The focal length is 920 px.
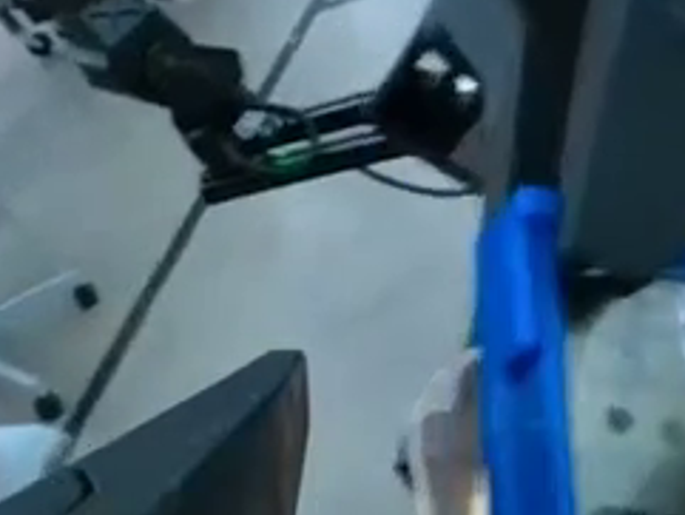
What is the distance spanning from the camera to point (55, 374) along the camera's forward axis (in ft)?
8.073

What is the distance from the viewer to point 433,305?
191.3cm

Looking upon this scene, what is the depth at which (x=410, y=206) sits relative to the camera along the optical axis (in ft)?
7.269

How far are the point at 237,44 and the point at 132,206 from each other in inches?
36.99

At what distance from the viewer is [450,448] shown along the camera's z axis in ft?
1.449

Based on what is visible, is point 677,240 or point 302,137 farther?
point 302,137

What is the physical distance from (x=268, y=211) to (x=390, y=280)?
601mm

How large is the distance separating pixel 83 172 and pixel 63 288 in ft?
2.696

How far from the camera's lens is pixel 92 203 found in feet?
10.204

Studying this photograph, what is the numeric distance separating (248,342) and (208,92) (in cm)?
150.0

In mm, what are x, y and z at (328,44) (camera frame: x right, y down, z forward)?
(-41, -735, 3203)

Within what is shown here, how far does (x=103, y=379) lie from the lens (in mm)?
2338

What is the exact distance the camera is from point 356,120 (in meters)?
0.712

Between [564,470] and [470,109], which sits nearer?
[564,470]

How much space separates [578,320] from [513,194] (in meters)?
0.020

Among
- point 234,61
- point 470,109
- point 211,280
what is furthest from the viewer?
point 211,280

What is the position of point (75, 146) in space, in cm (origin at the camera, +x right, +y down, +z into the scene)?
(-96.9, -41.2, 356.9)

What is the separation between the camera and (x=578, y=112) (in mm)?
110

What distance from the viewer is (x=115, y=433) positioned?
2155mm

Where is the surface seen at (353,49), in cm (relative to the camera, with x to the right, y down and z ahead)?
(4.4, -68.6, 306.2)

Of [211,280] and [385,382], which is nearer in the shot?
[385,382]

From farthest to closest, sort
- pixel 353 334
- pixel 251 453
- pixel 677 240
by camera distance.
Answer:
pixel 353 334
pixel 677 240
pixel 251 453

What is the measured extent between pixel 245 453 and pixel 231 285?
7.519 ft
